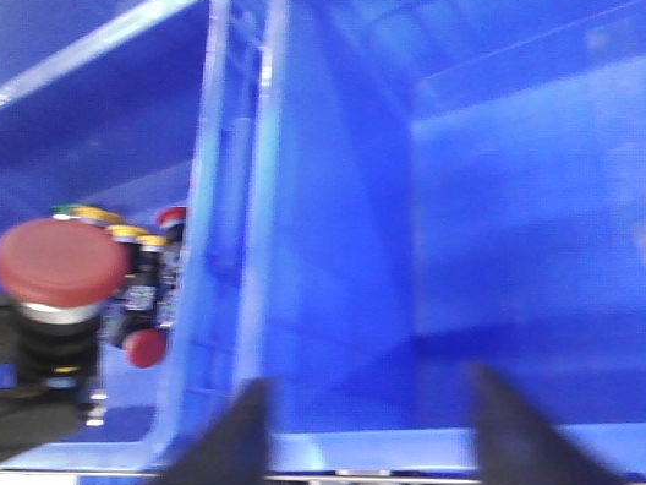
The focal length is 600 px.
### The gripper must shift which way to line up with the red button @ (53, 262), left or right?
left

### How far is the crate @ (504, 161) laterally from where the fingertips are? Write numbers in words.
right by ten centimetres

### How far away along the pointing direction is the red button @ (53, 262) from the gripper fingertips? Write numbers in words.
seven centimetres

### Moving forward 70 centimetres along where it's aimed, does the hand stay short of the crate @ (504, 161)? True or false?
false

